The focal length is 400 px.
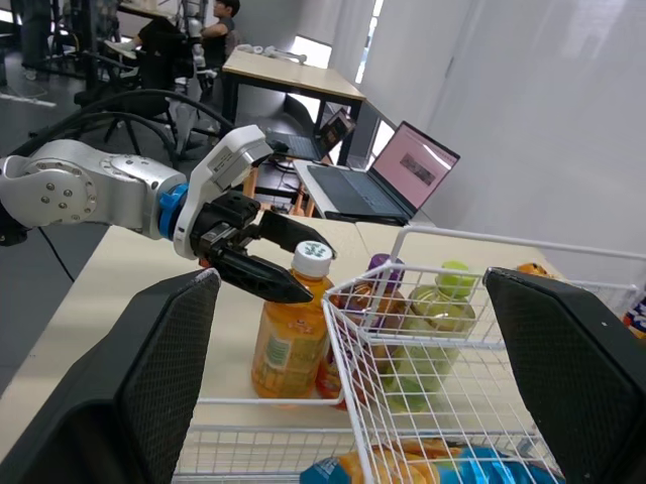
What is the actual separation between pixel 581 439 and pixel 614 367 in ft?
0.050

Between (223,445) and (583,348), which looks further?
(223,445)

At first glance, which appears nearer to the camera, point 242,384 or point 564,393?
point 564,393

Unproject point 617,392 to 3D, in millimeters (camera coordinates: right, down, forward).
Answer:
(45, 23, 60)

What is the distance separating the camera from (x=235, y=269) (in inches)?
11.31

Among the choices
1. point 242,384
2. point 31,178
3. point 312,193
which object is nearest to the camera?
point 31,178

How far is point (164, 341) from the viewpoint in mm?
68

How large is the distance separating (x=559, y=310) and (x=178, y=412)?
75mm

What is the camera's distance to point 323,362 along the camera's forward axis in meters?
0.376

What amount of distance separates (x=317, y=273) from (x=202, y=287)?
219 millimetres

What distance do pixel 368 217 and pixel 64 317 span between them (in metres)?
0.821

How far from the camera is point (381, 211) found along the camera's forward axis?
3.790 feet

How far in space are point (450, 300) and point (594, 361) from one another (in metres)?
0.253

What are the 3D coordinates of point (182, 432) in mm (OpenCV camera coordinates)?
(-27, 36, 75)

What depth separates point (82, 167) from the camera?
291 millimetres

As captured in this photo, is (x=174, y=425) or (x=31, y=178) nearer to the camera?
(x=174, y=425)

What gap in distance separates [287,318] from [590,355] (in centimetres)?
26.9

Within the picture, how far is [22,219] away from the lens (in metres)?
0.294

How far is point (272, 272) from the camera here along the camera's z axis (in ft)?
0.930

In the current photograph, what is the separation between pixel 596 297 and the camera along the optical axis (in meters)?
0.075

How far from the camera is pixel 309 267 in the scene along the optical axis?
30.3 centimetres

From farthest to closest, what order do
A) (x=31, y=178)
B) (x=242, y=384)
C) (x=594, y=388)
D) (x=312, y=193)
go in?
(x=312, y=193) > (x=242, y=384) > (x=31, y=178) > (x=594, y=388)

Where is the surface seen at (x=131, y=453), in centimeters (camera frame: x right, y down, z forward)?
(-3.0, 3.3, 6.1)
